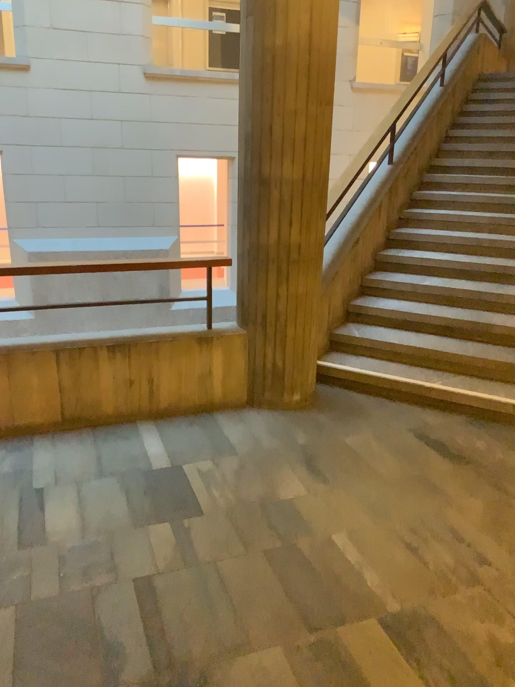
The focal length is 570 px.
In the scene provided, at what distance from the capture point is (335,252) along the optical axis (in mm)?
4371

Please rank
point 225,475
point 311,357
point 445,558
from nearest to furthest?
point 445,558
point 225,475
point 311,357

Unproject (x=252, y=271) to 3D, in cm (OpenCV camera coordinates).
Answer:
(-3, -38, 337)

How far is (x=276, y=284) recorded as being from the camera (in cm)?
341

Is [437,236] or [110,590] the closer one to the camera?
[110,590]

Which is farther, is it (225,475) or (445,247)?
(445,247)

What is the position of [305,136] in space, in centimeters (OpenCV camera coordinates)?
(27, -109, 313)

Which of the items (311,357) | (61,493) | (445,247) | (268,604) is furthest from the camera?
(445,247)

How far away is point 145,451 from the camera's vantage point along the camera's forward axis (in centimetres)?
306

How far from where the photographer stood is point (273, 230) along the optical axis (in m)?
3.31

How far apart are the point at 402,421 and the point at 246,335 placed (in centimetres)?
108

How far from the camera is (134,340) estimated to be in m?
3.33

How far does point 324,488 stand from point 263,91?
2.10m

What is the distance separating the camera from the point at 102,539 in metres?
2.32

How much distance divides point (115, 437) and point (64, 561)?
41.1 inches

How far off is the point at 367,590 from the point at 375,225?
11.0 feet

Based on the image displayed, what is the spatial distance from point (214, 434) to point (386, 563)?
52.0 inches

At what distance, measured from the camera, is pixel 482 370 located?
378cm

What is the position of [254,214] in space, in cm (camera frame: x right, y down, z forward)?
(-1, -69, 327)

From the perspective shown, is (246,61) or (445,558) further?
(246,61)

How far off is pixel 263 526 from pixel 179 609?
1.86ft

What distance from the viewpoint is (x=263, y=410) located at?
359 cm

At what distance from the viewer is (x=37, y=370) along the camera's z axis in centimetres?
317
